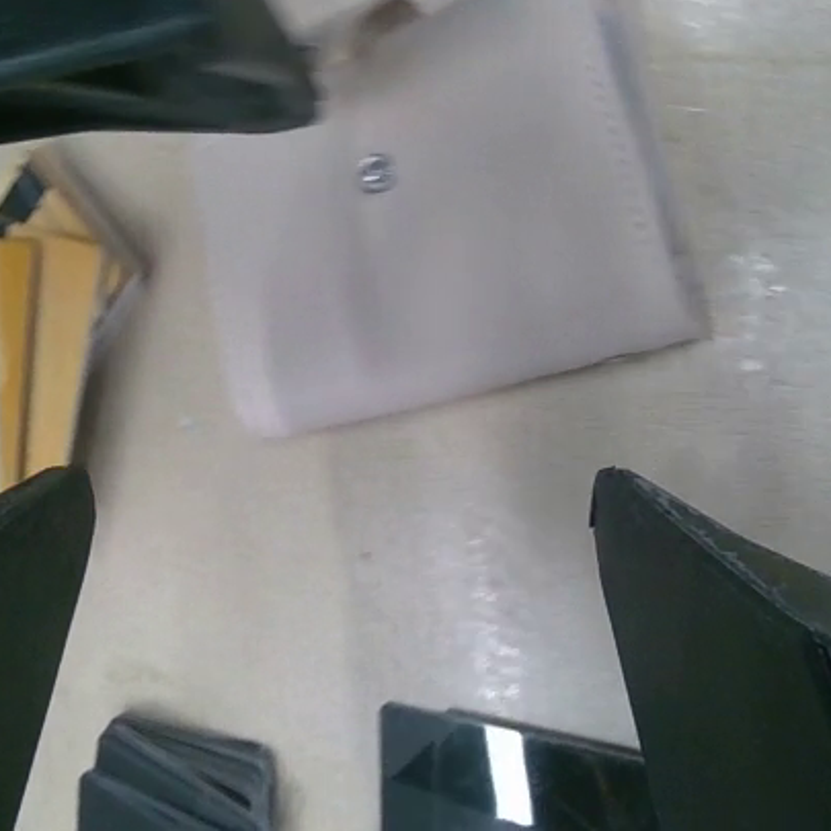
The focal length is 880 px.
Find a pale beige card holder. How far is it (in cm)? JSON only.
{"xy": [446, 261], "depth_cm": 18.0}
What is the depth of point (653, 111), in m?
0.177
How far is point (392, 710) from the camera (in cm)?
20.7
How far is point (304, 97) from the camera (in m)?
0.150
